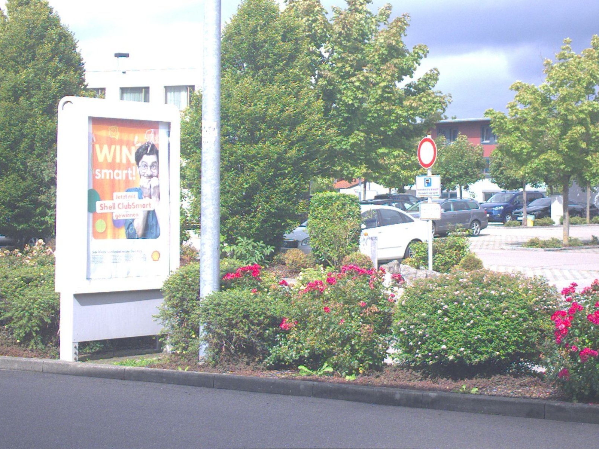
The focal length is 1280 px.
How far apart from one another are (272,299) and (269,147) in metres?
14.7

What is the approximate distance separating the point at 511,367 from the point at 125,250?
4.65 m

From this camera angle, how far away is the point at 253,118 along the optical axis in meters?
26.4

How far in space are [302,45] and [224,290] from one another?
51.2ft

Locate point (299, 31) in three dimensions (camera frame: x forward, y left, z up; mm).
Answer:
(27394, -4, 4093)

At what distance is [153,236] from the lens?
13.6m

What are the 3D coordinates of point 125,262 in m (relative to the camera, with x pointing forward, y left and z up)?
(13.40, 1.81, -0.39)

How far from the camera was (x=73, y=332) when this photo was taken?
520 inches

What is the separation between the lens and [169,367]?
39.2 ft

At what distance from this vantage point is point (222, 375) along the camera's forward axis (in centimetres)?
1128

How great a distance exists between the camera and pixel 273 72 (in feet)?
88.6

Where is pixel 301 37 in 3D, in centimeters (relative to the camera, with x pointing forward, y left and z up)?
(2738, -5, 398)

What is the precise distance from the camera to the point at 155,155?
13.7 meters

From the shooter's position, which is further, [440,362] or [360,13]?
[360,13]

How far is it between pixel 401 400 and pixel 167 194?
4731 millimetres

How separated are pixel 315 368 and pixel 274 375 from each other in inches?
17.7

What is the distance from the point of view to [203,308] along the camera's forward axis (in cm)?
1269

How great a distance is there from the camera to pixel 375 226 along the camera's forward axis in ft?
95.2

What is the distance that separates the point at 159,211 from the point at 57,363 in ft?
7.78

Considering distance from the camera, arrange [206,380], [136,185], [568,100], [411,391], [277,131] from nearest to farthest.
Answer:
[411,391], [206,380], [136,185], [277,131], [568,100]

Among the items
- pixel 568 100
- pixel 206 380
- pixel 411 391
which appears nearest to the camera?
pixel 411 391

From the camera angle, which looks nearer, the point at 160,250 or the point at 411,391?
the point at 411,391

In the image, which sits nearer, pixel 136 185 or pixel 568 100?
pixel 136 185
